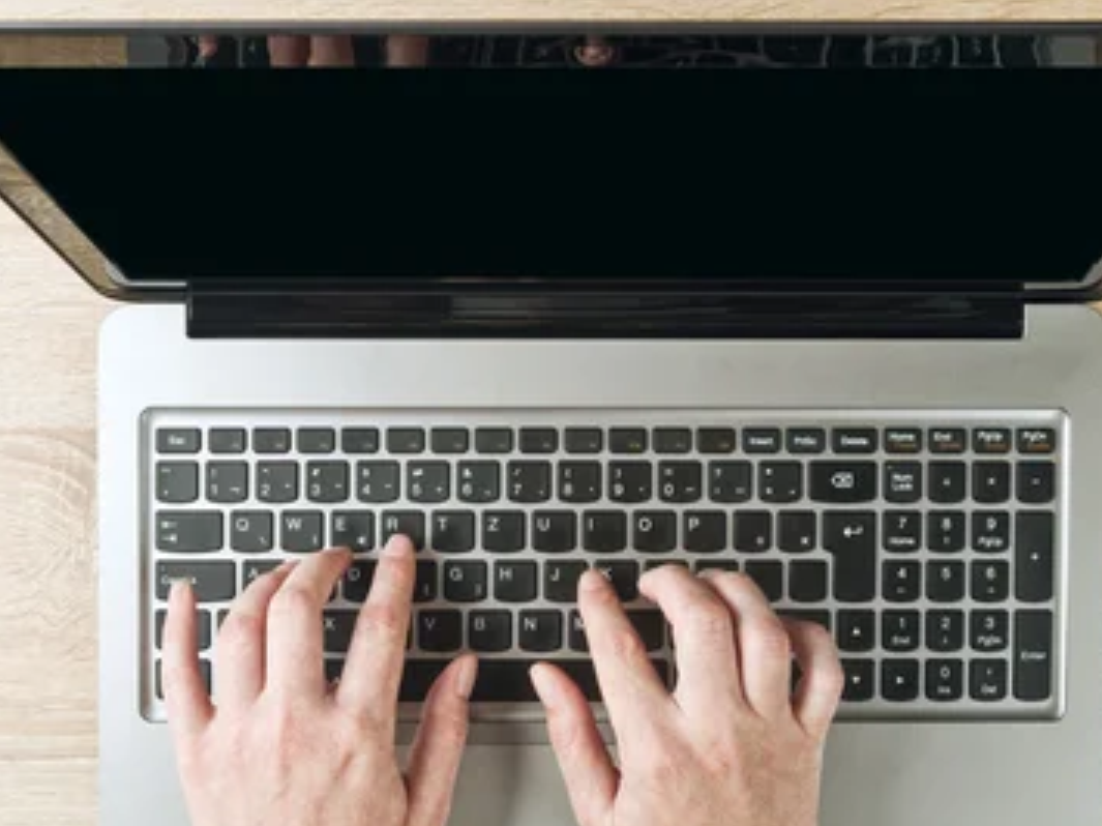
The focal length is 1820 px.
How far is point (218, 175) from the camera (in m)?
0.558
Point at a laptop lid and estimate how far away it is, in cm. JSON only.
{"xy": [606, 150], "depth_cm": 54.3}
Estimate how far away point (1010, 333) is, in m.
0.620
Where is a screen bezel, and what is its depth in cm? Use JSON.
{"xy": [107, 48], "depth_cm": 48.2}
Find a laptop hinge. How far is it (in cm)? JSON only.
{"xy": [588, 315], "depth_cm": 62.0}
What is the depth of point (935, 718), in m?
0.622
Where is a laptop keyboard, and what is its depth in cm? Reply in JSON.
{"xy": [628, 510], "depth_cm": 62.0}
